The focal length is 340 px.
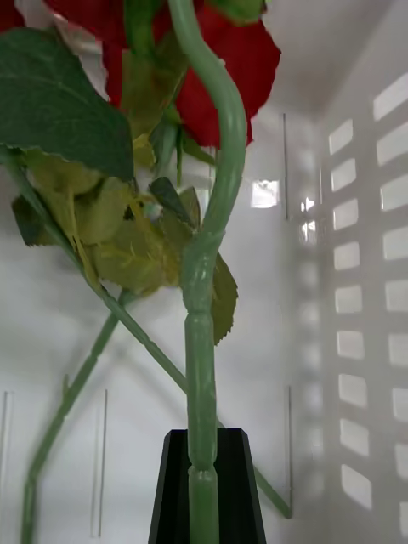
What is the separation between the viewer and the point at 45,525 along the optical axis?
0.165m

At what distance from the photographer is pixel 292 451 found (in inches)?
7.61

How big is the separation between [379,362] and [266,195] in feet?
0.385

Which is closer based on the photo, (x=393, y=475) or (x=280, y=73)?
(x=393, y=475)

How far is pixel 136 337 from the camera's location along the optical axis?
0.182m

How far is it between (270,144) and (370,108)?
0.200ft

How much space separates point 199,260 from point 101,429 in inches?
5.44

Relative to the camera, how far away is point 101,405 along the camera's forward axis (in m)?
0.178

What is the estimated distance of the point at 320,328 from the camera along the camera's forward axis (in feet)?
0.679

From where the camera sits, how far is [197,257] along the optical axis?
8.2 cm

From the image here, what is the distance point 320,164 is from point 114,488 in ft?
0.748

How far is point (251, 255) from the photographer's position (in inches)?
8.20

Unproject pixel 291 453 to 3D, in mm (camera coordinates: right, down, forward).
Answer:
(53, 105, 193)

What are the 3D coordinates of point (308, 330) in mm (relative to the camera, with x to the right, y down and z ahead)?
(67, 35, 207)

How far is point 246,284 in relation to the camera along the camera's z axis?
0.205 m
